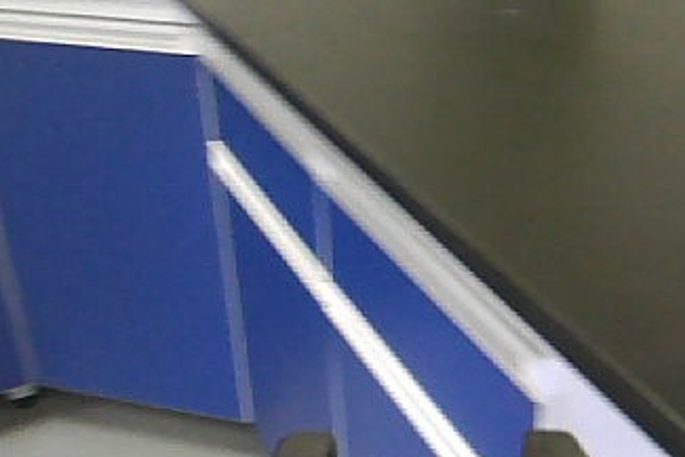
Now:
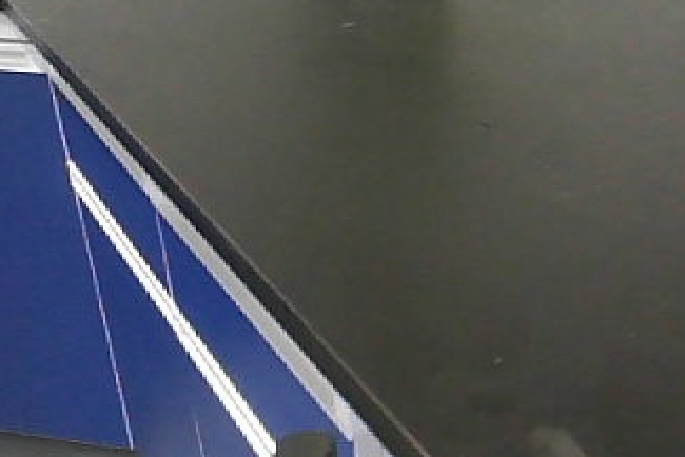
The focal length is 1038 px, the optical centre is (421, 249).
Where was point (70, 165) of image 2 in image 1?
[219, 146]
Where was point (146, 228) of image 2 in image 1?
[303, 207]
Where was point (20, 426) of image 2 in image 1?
[147, 397]
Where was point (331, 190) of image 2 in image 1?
[519, 164]
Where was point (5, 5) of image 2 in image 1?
out of view
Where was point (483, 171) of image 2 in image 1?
[669, 151]
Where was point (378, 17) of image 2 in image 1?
[537, 5]
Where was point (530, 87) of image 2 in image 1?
out of view
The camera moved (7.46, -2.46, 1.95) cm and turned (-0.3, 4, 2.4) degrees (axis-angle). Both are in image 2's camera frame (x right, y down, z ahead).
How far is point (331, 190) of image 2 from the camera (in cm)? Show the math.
In image 1: (519, 164)
Lens distortion: small
Corrected for the turn = (519, 164) rotated by (0.3, -4, -2.4) degrees = (443, 156)
Parallax in x = 443 - 331 = 112 px
Pixels from centre = 443 - 421 = 22 px
Depth = (focal length · move right - pixels from centre · move ahead) / parallax = (1038 · 7.46 - 22 · 1.95) / 112 = (7743.48 - 42.9) / 112 = 7700.58 / 112 = 68.8 cm
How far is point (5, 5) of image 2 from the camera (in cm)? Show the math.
In image 1: out of view, so can't triangulate
Depth by eye ≈ 116.9 cm
